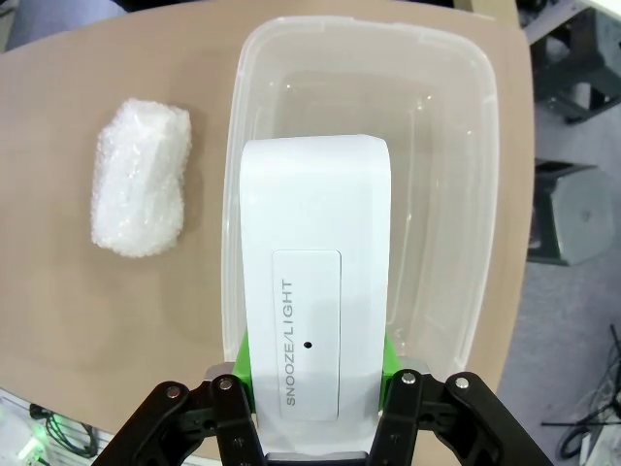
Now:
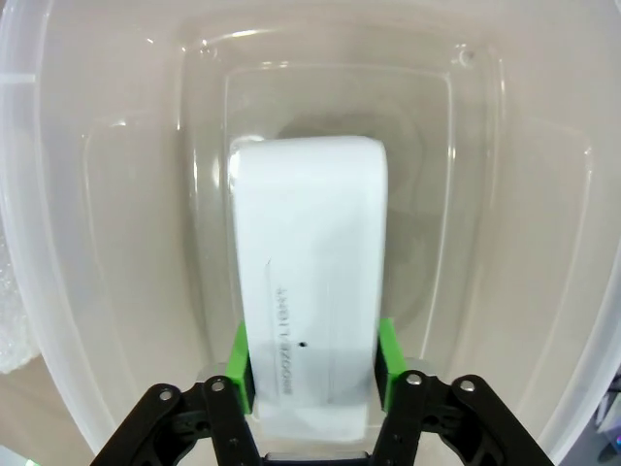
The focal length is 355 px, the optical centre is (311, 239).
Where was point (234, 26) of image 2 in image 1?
[308, 81]
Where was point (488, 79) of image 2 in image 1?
[429, 113]
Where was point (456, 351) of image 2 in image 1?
[420, 266]
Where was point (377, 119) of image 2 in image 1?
[374, 132]
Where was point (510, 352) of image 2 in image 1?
[449, 251]
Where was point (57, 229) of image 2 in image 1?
[240, 143]
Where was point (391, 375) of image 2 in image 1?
on the gripper
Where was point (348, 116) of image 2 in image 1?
[360, 129]
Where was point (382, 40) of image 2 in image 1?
[378, 94]
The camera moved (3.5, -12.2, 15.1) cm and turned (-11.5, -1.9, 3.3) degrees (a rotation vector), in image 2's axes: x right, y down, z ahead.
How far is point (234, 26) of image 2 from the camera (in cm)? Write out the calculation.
Same point in image 1: (308, 81)
Lens distortion: too large to triangulate
Estimated depth: about 15.1 cm
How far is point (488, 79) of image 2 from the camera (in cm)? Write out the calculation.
Same point in image 1: (429, 113)
Lens distortion: too large to triangulate
Estimated depth: about 14.9 cm
